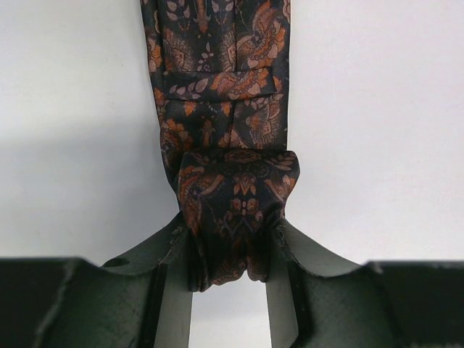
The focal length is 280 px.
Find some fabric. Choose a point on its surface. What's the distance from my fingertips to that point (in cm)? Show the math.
Where the fingertips would meet: pixel (230, 210), depth ≈ 14.9 cm
Fabric: pixel (218, 52), depth ≈ 12.5 cm
Forward = object depth - fingertip depth = 12.5 - 14.9 = -2.4 cm
Right of the fingertips ≈ -0.5 cm
Down from the fingertips ≈ -7.2 cm
Total distance = sqrt(forward^2 + right^2 + down^2) = sqrt((-2.4)^2 + (-0.5)^2 + (-7.2)^2) = 7.6 cm
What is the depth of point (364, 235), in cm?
16.9
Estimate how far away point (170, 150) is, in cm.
13.7
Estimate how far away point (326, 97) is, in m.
0.141
